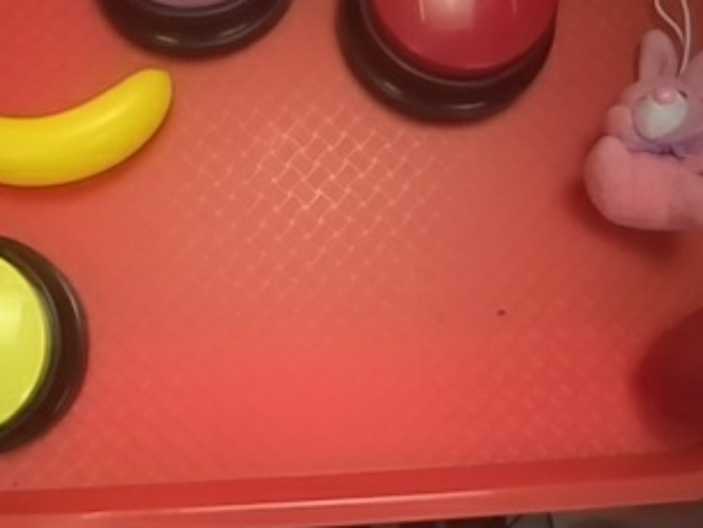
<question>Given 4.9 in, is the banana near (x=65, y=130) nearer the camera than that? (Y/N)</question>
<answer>N</answer>
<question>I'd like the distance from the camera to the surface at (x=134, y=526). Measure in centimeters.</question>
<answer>It's about 27.6 cm away.</answer>
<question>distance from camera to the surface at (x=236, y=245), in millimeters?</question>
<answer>It's roughly 309 mm from the lens.</answer>
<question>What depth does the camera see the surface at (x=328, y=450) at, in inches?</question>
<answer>Maybe 11.8 in.</answer>
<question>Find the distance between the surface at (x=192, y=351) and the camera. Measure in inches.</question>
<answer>11.8 in, roughly.</answer>
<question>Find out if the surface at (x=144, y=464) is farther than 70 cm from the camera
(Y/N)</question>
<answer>N</answer>
